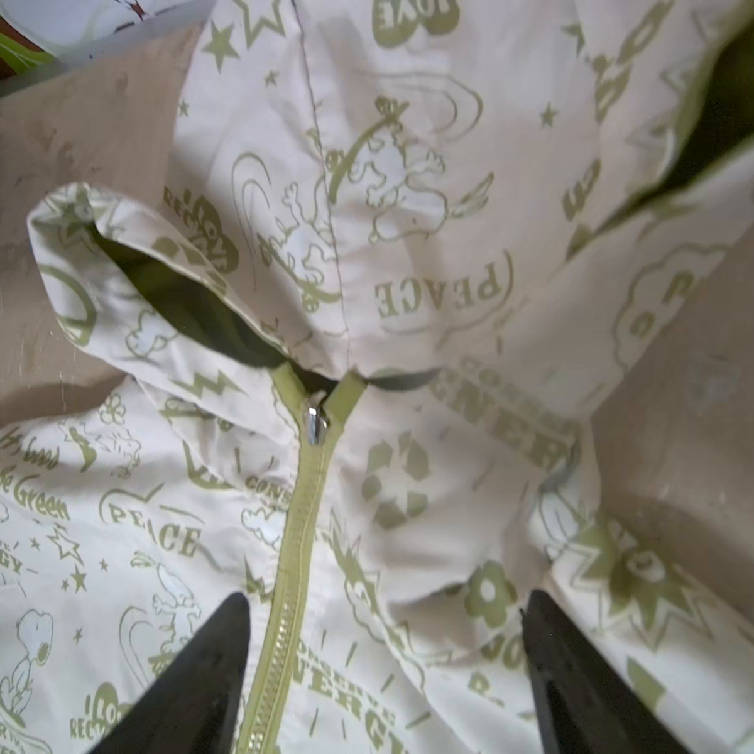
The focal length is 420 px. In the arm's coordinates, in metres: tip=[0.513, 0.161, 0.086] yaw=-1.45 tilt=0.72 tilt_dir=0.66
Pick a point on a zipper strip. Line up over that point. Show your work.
Zipper strip: pixel (283, 619)
Spot straight below the gripper: (435, 572)
Error right in the picture ≈ -0.082 m
Error up in the picture ≈ -0.037 m
Picture right, in the arm's axes = (cos(yaw), sin(yaw)) = (cos(-1.45), sin(-1.45)) = (0.121, -0.993)
Picture up, in the arm's axes = (-sin(yaw), cos(yaw)) = (0.993, 0.121)
Move = error right · picture right + error up · picture up = -0.082 · (0.121, -0.993) + (-0.037) · (0.993, 0.121) = (-0.047, 0.077) m
Target = tip + move = (0.513, 0.161) + (-0.047, 0.077) = (0.466, 0.238) m
Length of the move = √((-0.047)² + 0.077²) = 0.090 m
Lined up before moving (within 0.02 m)? 0.090 ≥ 0.02, so no
